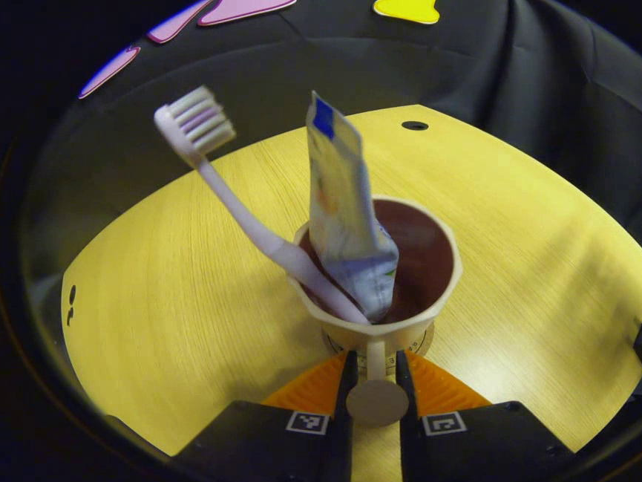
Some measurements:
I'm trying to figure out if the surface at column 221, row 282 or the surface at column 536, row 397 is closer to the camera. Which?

surface at column 536, row 397

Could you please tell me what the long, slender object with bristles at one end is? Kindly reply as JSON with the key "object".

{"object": "toothbrush"}

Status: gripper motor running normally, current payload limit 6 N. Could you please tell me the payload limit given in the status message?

The payload limit given is 6 N.

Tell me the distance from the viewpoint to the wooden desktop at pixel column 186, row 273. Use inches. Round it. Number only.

10

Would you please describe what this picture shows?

A gripper with black and orange fingers is at the handle of a cup holding a toothbrush and a crumpled tube, above a light wooden table with dark fabric behind it.

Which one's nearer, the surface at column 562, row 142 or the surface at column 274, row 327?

surface at column 274, row 327

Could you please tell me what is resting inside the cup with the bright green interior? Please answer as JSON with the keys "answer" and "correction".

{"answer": "a toothbrush and a tube-like packet", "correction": "The interior of the cup is dark reddish-brown, not bright green."}

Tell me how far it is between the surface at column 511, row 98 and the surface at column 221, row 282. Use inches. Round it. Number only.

33

